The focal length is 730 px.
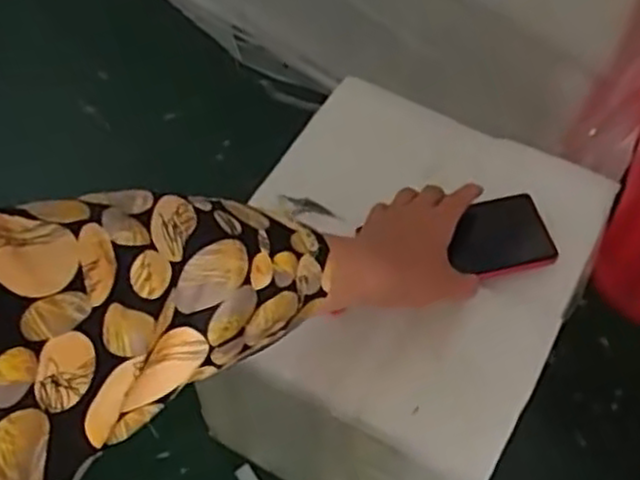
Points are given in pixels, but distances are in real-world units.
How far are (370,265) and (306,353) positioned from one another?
10.1 cm

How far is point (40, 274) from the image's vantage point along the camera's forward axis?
0.919ft

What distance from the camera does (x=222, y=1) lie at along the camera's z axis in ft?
4.402

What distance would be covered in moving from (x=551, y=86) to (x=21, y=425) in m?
1.075

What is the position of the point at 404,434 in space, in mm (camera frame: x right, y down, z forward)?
(68, 157, 582)

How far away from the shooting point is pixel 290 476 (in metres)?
0.826

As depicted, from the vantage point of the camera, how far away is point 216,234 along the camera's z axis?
0.381 metres

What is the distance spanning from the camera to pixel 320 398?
0.577 metres

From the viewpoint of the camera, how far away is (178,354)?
385 mm

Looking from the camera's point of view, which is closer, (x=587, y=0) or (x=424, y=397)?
(x=424, y=397)

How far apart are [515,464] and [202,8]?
941 mm

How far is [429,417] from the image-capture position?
1.946 ft

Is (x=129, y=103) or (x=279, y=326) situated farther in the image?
(x=129, y=103)

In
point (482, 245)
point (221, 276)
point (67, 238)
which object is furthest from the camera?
point (482, 245)

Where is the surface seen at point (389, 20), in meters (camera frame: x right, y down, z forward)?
(0.110, -0.348, 1.178)

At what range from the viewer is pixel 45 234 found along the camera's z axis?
0.993 feet

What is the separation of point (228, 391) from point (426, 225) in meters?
0.301

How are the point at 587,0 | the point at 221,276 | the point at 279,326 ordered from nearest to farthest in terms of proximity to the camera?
the point at 221,276 → the point at 279,326 → the point at 587,0

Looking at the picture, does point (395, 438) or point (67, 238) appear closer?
point (67, 238)

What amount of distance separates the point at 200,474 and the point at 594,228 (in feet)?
1.700

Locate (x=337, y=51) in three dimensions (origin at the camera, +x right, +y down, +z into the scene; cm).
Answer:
(3.0, -32.1, 126.3)

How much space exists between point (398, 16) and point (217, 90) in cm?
31.3

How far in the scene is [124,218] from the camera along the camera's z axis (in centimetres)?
33.8
